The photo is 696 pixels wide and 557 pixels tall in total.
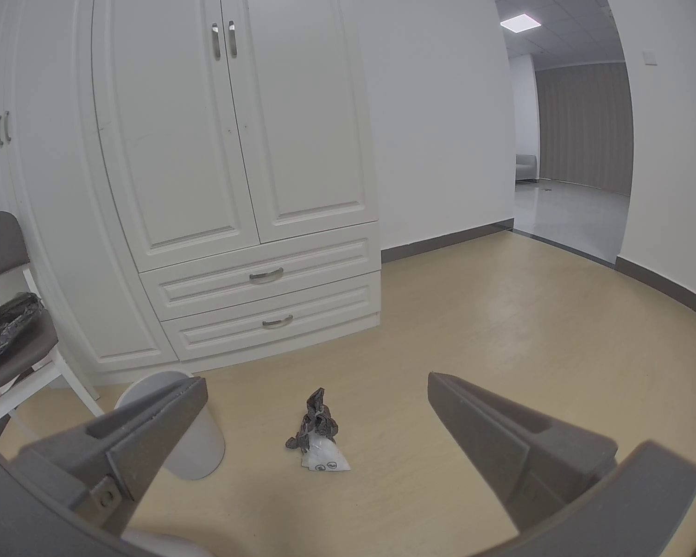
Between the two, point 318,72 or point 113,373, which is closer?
point 318,72

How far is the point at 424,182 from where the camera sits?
1.42 meters

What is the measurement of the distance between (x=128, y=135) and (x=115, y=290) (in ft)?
1.57

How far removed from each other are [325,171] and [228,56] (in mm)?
433

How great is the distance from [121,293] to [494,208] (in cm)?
236.6

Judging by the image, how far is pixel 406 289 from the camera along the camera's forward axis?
4.137ft

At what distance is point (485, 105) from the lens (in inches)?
54.42

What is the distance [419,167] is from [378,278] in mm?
877

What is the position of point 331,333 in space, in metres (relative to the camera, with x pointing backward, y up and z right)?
(-0.930, -0.215, -0.063)

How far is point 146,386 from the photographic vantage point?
45.9 centimetres

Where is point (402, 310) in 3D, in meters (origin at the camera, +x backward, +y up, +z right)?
(-1.098, -0.147, 0.251)

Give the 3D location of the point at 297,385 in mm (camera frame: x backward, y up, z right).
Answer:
(-758, -359, -161)

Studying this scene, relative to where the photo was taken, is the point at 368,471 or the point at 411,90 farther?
the point at 411,90

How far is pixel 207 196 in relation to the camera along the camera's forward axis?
0.56 m

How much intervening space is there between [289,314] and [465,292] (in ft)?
2.88

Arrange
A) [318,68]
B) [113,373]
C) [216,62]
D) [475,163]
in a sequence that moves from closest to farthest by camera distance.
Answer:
[216,62] < [318,68] < [113,373] < [475,163]

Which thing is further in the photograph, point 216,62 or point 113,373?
point 113,373

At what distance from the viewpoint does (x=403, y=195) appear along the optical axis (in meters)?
1.40

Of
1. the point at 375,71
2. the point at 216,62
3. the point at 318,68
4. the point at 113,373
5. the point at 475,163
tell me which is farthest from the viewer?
the point at 475,163

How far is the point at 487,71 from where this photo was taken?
4.200ft

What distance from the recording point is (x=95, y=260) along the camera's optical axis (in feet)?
1.58

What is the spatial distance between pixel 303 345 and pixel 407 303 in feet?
1.75

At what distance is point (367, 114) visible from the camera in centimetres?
63.8
